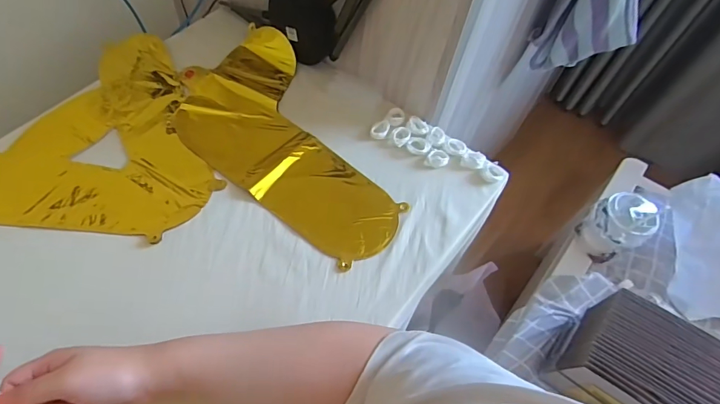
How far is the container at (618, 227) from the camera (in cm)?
84.3
